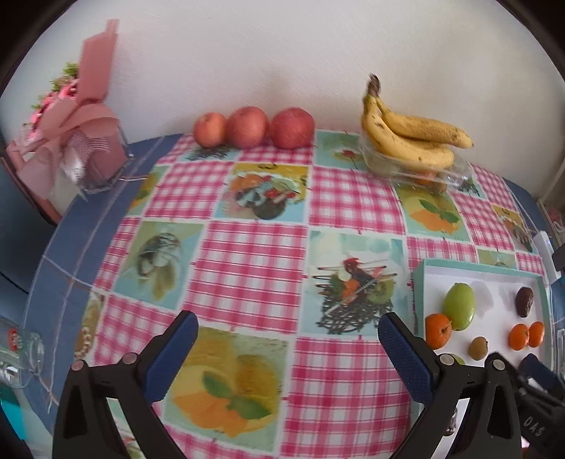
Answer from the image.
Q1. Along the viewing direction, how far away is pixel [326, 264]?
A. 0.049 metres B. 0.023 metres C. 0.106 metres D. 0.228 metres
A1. D. 0.228 metres

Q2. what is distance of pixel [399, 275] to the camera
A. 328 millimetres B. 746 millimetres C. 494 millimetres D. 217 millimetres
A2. D. 217 millimetres

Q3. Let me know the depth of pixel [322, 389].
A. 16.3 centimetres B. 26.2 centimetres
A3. A. 16.3 centimetres

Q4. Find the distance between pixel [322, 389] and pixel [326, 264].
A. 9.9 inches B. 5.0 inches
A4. B. 5.0 inches

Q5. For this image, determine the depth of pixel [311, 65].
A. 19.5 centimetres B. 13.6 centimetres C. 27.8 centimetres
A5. C. 27.8 centimetres

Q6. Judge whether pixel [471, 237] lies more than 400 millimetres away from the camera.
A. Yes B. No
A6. B. No

